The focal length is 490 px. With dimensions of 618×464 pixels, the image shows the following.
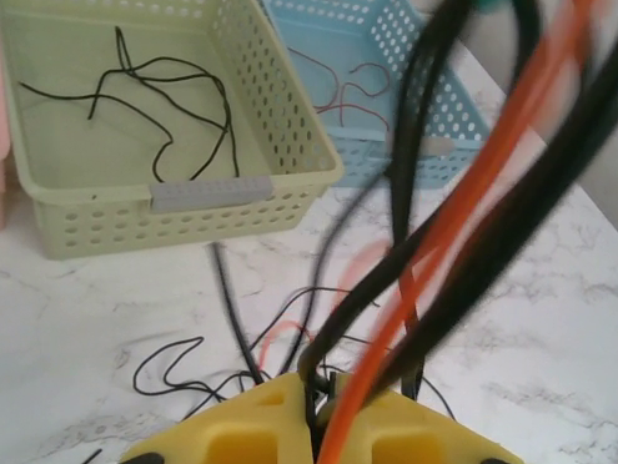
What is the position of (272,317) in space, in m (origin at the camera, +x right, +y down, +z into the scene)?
(-0.027, 0.065, 0.367)

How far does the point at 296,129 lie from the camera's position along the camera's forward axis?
40.7cm

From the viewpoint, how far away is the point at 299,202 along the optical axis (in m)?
0.380

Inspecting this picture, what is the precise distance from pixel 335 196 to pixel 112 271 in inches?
8.54

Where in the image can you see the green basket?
[189,193]

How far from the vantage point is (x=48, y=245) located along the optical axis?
0.310m

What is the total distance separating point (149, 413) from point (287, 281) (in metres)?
0.145

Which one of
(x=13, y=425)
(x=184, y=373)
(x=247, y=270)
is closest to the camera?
(x=13, y=425)

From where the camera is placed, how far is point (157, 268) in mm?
354

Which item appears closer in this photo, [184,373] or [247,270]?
[184,373]

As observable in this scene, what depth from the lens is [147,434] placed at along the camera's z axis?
28.6cm

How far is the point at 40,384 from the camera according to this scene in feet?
0.921

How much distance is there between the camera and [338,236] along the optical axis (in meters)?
0.442

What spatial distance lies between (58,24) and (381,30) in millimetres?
377

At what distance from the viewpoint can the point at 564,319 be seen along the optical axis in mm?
496

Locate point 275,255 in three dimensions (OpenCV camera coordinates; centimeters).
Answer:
(-2.8, 1.9, 40.2)

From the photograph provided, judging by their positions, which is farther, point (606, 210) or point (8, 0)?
point (606, 210)

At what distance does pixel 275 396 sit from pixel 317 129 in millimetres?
319
